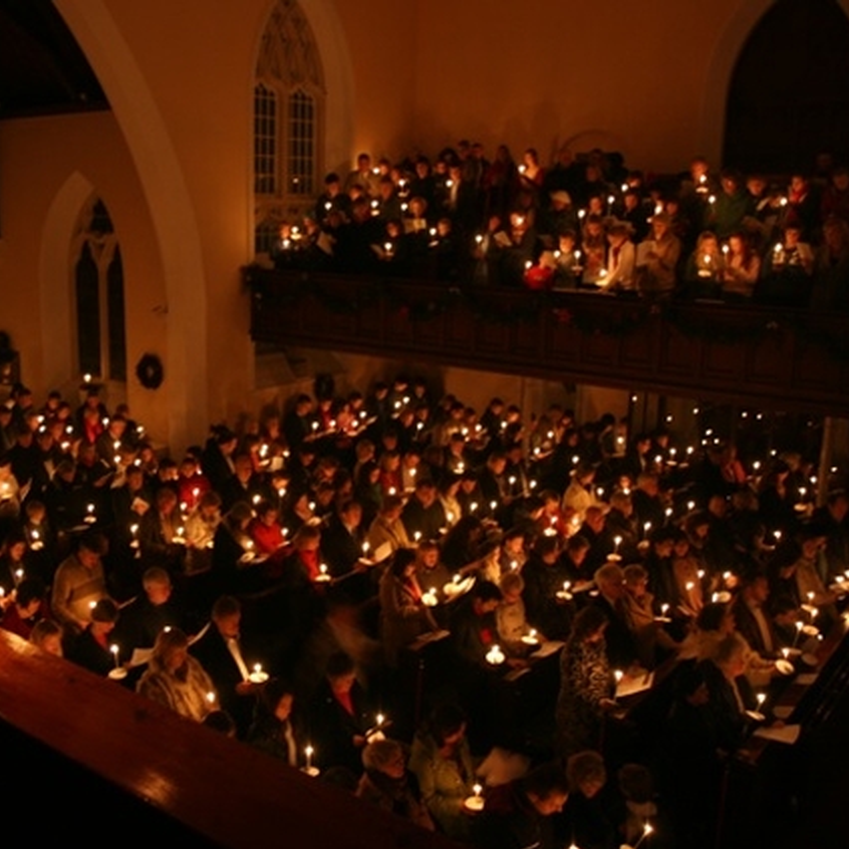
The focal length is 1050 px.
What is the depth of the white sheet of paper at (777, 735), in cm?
724.6
